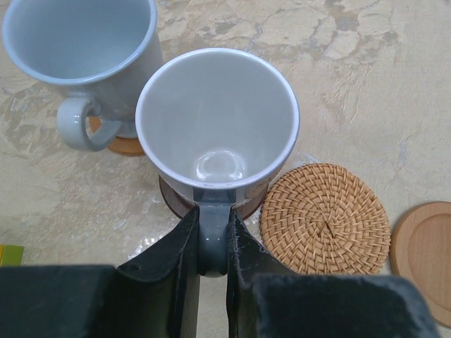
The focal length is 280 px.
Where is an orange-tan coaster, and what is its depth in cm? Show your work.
Pixel: (325, 225)
Edges: (261, 219), (387, 218)
Size in pixels = √((387 − 261)² + (219 − 218)²) = 126 px
Actual size ≈ 9.7 cm
Depth = focal length × actual size ÷ size in pixels = 280 × 9.7 ÷ 126 = 21.6 cm
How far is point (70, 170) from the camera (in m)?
0.234
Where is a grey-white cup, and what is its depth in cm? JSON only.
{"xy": [94, 49], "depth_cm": 18.9}
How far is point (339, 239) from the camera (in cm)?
20.5
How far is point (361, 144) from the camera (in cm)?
23.6
